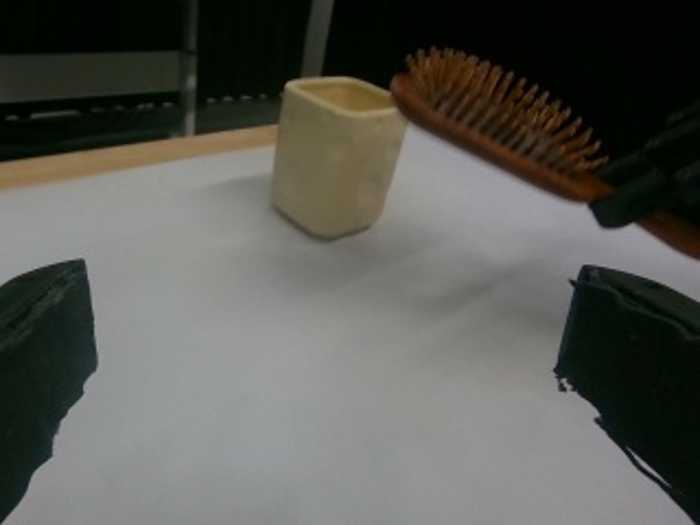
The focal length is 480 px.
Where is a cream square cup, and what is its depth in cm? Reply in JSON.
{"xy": [342, 119], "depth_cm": 33.8}
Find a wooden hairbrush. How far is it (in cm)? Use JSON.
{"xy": [460, 97], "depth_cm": 27.5}
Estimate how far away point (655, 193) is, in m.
0.271
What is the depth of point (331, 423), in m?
0.255
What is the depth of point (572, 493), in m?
0.240
